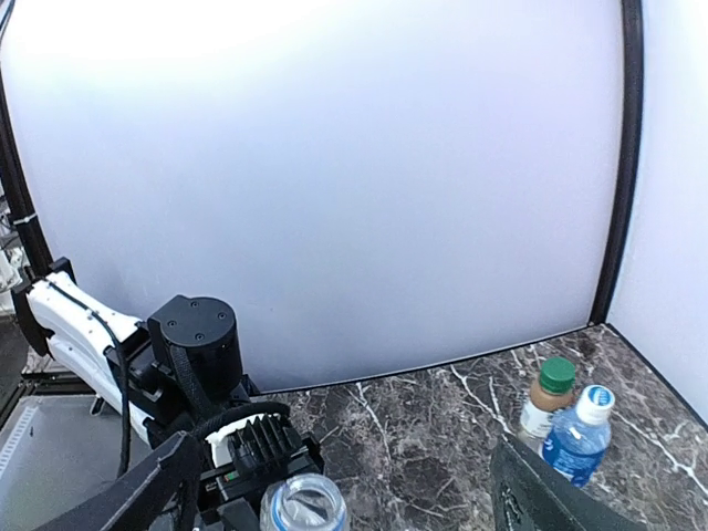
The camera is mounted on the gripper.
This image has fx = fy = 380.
Coming at the blue-labelled capped bottle located at (580, 434) from the side opposite the gripper: is that from the right or left in the image? Answer in JSON.
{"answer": "right"}
To approach the green cap located at (558, 373) from its side facing toward the gripper, should you come in from the right or left, in the camera's view? Answer in JSON.
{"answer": "left"}
Placing a thin print of this photo face down on a lightbox and looking down through the paper, which side would the blue-labelled capped bottle located at (580, 434) appear on: right or left? Answer in JSON.
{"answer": "left"}
Does a leftward nudge carry the green cap located at (558, 373) toward the centre or away from the centre of the image? Answer in JSON.
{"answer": "toward the centre"}
